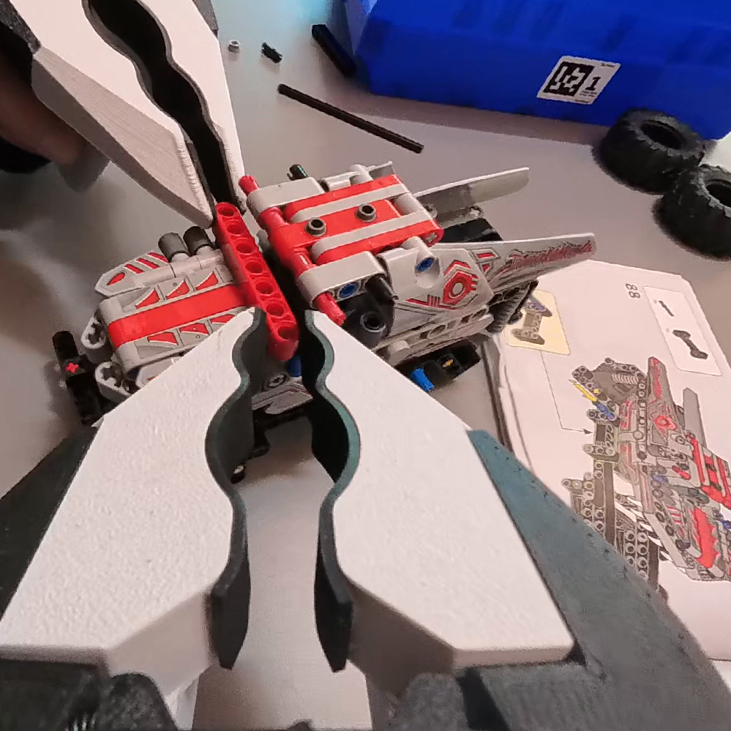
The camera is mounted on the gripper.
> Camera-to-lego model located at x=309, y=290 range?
about 15.1 cm
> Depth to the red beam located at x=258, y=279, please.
about 15.3 cm
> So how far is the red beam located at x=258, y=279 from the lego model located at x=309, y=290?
about 1.4 cm
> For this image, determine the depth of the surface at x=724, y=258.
about 37.6 cm
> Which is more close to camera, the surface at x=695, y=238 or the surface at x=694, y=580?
the surface at x=694, y=580
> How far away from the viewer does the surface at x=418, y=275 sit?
about 16.9 cm
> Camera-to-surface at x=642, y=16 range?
about 36.0 cm
